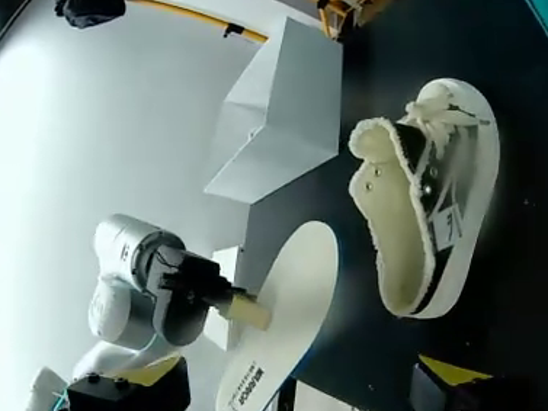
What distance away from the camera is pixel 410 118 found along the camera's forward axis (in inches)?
10.26

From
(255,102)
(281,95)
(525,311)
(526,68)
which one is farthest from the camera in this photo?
(255,102)

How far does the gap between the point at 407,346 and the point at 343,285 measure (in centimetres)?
14.2

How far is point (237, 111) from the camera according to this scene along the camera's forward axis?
0.84m

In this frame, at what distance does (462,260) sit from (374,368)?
0.17 m

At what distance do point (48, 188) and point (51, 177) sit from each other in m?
0.06

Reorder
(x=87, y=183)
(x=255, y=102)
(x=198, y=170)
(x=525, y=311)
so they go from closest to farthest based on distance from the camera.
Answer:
(x=525, y=311), (x=255, y=102), (x=87, y=183), (x=198, y=170)

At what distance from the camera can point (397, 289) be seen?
0.27 metres

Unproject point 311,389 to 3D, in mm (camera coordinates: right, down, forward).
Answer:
(203, 1054, 1524)

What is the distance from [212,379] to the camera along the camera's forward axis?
1.52 meters

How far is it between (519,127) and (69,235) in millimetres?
1728

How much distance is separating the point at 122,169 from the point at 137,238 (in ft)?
4.29

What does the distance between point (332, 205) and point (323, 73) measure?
10.26 inches

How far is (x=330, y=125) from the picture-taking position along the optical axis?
0.52 meters

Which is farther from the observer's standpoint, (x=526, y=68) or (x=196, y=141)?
(x=196, y=141)

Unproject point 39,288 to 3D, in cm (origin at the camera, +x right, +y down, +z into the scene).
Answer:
(-123.4, 35.8, 121.0)

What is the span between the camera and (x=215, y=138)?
0.81 m

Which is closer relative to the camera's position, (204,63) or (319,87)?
(319,87)

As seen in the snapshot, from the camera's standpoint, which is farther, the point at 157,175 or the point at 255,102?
the point at 157,175

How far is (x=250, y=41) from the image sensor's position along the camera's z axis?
6.273 feet

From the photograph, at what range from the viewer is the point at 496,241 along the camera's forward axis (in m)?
0.23

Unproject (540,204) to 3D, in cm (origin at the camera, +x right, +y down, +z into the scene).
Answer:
(22.9, -1.3, 19.3)

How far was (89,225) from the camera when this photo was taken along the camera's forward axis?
4.577 ft
